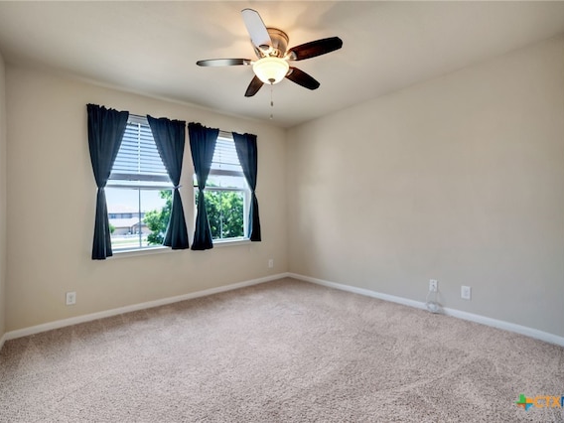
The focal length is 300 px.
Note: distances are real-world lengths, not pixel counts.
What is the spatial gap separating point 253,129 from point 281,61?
2388 mm

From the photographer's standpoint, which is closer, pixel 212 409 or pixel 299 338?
pixel 212 409

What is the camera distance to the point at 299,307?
3413mm

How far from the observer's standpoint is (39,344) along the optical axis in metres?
2.54

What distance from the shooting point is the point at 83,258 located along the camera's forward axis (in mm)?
3048

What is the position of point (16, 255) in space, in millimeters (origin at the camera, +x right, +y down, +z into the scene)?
(-2414, 402, 2707)

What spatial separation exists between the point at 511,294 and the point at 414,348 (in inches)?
43.0

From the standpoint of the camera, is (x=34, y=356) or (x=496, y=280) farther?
(x=496, y=280)

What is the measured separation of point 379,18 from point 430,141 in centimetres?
150

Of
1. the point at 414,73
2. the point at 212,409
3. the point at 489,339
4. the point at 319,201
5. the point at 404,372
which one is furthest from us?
the point at 319,201

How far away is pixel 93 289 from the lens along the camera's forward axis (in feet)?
10.2

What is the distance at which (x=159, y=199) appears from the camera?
3.62 metres

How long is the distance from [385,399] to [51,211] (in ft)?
10.7

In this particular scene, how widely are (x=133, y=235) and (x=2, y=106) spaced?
64.0 inches

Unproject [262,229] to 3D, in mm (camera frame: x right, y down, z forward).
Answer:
(-300, 286, 4606)

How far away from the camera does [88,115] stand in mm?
3048

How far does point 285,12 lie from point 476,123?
6.80ft

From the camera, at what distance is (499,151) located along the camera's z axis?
8.86 ft

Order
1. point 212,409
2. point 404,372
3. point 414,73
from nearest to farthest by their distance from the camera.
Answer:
point 212,409 → point 404,372 → point 414,73

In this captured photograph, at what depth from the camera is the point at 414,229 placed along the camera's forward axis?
3335 mm

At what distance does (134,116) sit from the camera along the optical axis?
3.38m

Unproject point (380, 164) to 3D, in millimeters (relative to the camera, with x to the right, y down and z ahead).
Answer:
(1212, -577, 3637)

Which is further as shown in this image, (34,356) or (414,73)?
(414,73)
